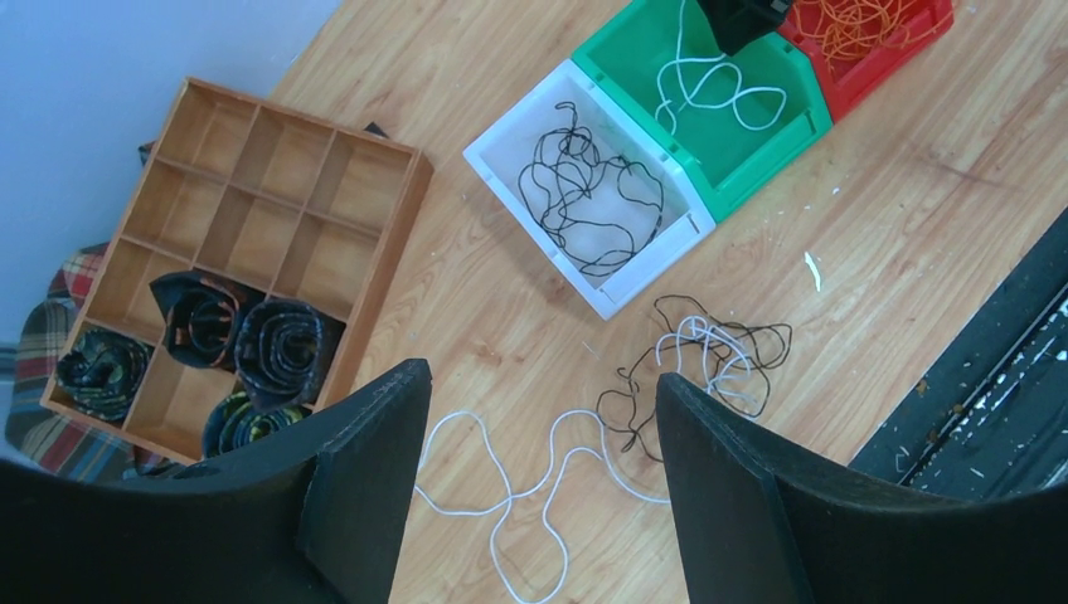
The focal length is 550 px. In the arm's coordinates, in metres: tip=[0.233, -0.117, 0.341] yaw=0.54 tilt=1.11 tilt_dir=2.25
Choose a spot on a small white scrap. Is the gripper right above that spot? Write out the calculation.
Small white scrap: at (810, 261)
Where the gripper would land: (653, 413)
Offset right in the image ≈ 0.132 m
Offset up in the image ≈ 0.125 m
Image right, in the arm's axes = (cos(yaw), sin(yaw)) = (cos(0.54), sin(0.54)) = (0.858, 0.514)
Image up, in the arm's axes = (-sin(yaw), cos(yaw)) = (-0.514, 0.858)
Move = offset right × image right + offset up × image up = 0.132 × (0.858, 0.514) + 0.125 × (-0.514, 0.858) = (0.049, 0.175) m
Target = tip + move = (0.233, -0.117) + (0.049, 0.175) = (0.282, 0.058) m
Length of the move = √(0.049² + 0.175²) = 0.182 m
Lined up (within 0.02 m)? 0.182 ≥ 0.02, so no
